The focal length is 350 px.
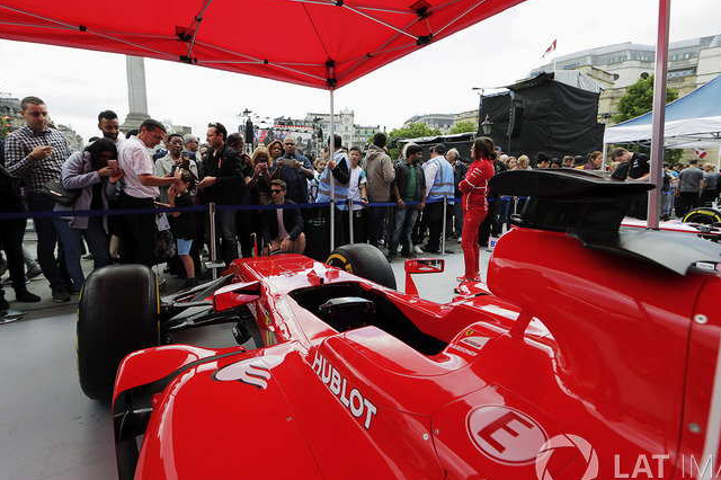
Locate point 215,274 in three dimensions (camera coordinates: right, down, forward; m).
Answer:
(-1.76, 0.40, 4.33)

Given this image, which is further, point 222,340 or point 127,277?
point 222,340

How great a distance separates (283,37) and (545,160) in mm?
6514

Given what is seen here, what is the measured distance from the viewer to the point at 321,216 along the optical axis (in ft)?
17.8

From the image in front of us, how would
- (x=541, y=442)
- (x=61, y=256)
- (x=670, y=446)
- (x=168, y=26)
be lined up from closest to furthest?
(x=670, y=446), (x=541, y=442), (x=168, y=26), (x=61, y=256)

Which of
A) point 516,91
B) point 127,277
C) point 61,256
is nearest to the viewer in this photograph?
point 127,277

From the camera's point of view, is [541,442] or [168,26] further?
[168,26]

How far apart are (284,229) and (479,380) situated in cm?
435

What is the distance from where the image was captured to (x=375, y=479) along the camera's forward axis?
85cm

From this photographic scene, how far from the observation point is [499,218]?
7.93 meters

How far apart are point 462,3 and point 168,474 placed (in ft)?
11.8

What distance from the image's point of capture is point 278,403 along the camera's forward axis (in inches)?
43.8

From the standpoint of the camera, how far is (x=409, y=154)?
586 centimetres

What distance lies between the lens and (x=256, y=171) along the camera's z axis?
4.65 meters

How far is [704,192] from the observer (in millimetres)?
11703

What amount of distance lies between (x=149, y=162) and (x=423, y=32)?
9.82ft

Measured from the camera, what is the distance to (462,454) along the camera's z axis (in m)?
0.75

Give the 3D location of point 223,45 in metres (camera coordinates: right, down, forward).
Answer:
(-1.59, -2.26, 3.95)

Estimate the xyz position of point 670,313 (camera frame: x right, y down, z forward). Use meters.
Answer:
(0.51, 0.12, 0.59)

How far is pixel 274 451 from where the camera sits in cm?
96

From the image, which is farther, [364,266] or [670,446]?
[364,266]

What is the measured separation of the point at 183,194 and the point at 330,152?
6.49ft

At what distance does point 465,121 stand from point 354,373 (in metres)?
74.2
